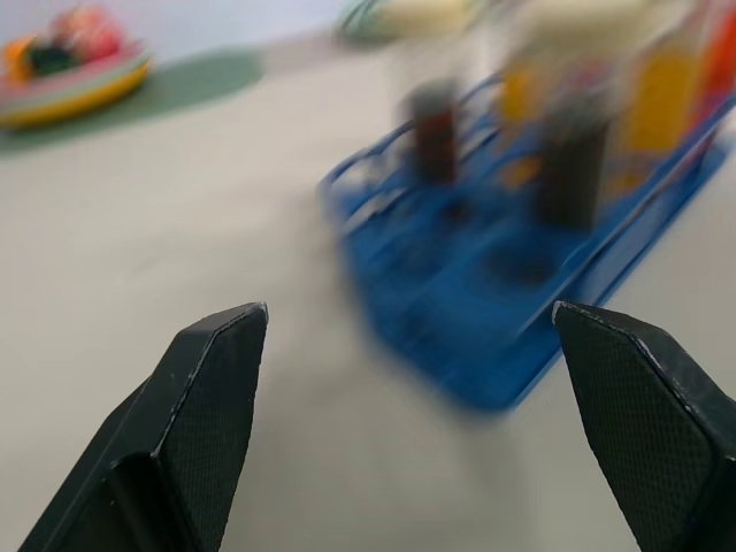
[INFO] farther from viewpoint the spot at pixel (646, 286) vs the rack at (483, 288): the spot at pixel (646, 286)
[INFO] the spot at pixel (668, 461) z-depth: 0.065 m
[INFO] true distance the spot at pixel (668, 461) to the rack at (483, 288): 0.094 m
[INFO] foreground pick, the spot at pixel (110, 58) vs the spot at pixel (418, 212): the spot at pixel (418, 212)
